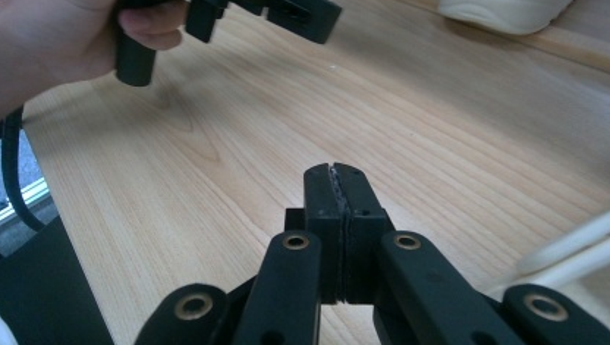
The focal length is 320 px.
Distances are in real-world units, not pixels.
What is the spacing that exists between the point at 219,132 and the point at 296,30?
95 mm

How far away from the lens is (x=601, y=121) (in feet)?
0.670

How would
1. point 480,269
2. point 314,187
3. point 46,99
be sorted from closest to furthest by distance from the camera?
point 314,187, point 480,269, point 46,99

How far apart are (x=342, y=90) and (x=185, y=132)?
12.4 cm

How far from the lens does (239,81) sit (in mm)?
270

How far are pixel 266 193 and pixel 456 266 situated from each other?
0.113 m

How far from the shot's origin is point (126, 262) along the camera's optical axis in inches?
7.16

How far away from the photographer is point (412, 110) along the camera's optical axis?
22.8cm

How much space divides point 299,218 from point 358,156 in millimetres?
127

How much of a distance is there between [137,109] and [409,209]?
0.745ft

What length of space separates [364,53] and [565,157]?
0.538 feet

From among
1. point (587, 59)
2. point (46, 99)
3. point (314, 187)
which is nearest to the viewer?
point (314, 187)

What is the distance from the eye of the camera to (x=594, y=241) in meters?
0.092

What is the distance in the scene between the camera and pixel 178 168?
21.9cm

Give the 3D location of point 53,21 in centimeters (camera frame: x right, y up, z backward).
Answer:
(-15.1, 9.1, -18.9)

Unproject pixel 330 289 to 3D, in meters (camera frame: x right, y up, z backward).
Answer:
(0.006, -0.029, -0.080)

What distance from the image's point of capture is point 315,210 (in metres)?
0.081

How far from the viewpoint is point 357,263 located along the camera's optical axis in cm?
7.9

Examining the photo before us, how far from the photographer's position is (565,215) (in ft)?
0.558

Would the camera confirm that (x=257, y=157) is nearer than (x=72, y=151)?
Yes

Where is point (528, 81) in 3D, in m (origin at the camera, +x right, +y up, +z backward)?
(0.165, 0.067, -0.233)

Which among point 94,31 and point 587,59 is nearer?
point 94,31
